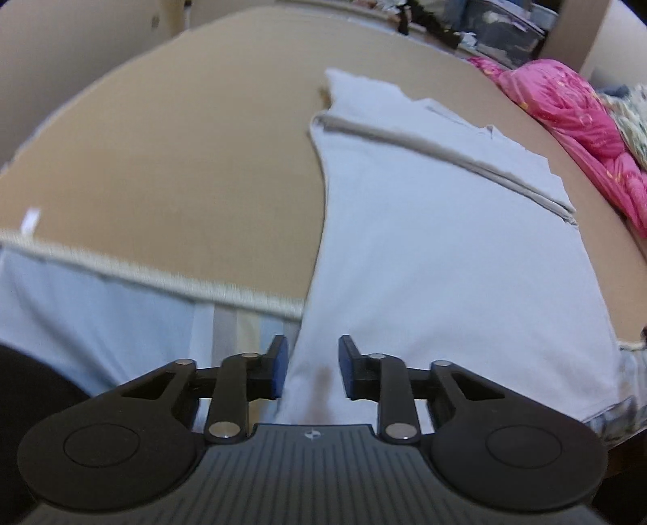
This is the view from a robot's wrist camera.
The distance from the camera to the point at x=129, y=238 is 222 millimeters.
The distance from the camera to the point at x=435, y=118 is 454 millimeters.
The distance from the camera to the point at x=356, y=167 is 324 millimeters.
